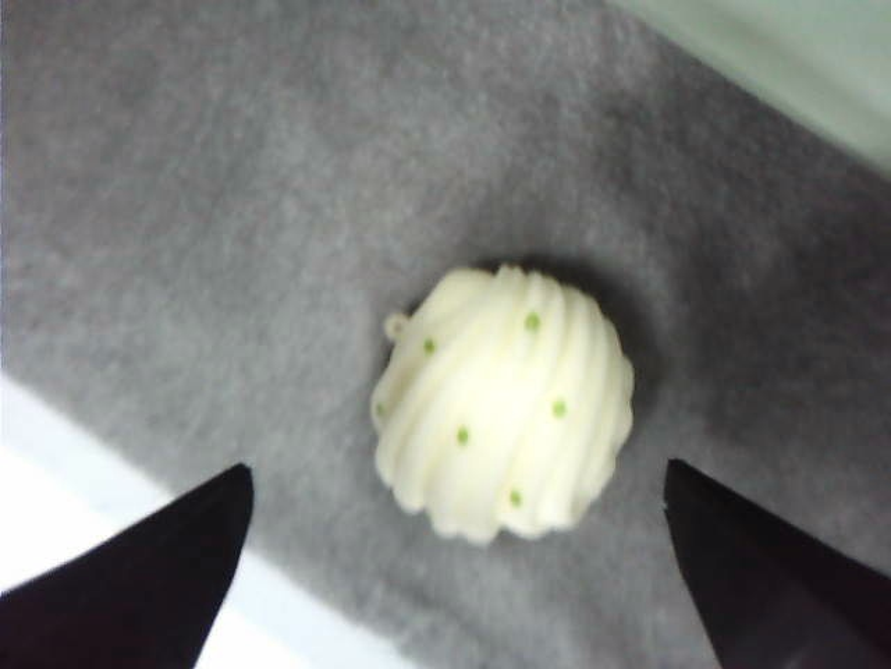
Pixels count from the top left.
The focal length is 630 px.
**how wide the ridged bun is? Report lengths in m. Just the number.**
0.055

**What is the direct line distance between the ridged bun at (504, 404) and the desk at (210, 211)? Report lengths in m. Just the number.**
0.086

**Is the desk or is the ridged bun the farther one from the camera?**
desk

